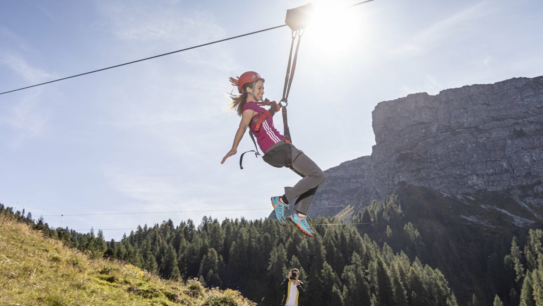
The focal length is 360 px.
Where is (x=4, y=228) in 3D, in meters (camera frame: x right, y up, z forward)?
(-9.08, -2.56, 12.69)

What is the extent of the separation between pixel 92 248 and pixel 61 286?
4067cm

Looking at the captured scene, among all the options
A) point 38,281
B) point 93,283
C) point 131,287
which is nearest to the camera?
point 38,281

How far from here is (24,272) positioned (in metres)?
8.12

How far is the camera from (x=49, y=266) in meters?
9.50

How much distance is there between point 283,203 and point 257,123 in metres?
1.40

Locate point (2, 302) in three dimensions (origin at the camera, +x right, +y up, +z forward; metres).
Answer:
(-3.91, -2.17, 5.47)

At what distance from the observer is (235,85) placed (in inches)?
247

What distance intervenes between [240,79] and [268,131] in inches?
43.2

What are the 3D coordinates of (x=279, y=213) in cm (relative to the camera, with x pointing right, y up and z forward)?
(14, -98, 598)

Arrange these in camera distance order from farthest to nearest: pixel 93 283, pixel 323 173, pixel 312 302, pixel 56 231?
pixel 312 302, pixel 56 231, pixel 93 283, pixel 323 173

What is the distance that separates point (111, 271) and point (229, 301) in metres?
4.19

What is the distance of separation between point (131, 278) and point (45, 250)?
2838 millimetres

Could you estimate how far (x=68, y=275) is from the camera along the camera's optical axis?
9279 millimetres

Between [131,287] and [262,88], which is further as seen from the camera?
[131,287]

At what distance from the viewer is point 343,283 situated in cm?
7853

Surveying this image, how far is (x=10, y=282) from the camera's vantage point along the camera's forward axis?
7005mm

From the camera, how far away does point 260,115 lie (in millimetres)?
5677

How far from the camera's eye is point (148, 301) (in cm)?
1041

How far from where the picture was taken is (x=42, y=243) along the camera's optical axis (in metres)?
12.3

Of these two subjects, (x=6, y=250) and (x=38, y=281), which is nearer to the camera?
(x=38, y=281)

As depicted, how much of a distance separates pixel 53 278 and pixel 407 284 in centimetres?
8128
